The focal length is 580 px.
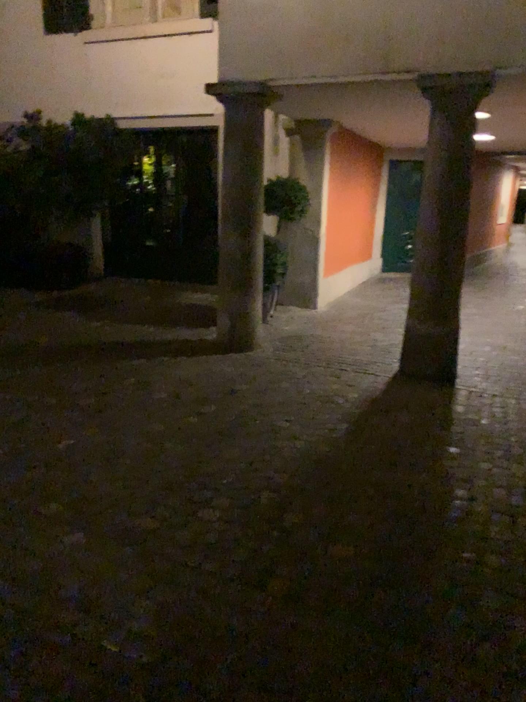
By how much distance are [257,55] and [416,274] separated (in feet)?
7.01

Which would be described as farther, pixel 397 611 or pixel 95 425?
pixel 95 425

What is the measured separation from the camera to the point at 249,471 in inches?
118

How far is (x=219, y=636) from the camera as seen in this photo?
1.89 meters

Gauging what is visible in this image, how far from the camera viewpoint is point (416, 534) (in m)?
2.51

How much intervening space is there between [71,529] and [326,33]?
3585 millimetres

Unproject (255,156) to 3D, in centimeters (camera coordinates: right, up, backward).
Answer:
(-6, 160, -493)

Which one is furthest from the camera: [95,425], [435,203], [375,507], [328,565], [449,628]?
[435,203]

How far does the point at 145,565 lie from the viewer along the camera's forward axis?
2.23m

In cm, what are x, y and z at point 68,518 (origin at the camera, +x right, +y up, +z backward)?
(-84, -76, -252)

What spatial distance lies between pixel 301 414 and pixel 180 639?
80.7 inches

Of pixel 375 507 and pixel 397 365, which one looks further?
pixel 397 365

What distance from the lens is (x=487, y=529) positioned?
8.41 feet

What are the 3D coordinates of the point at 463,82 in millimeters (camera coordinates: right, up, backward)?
(1424, 1847, -4090)

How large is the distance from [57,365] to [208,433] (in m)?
1.67

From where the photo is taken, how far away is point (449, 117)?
4.14 meters

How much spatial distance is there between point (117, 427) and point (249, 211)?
236 centimetres

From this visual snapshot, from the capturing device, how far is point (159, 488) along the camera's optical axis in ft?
9.19

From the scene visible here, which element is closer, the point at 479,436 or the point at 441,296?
the point at 479,436

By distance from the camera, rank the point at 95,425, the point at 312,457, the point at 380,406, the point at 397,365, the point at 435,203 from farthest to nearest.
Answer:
1. the point at 397,365
2. the point at 435,203
3. the point at 380,406
4. the point at 95,425
5. the point at 312,457

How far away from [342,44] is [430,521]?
334cm

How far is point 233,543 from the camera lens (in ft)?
7.86

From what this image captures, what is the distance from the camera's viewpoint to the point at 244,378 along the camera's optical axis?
440 centimetres
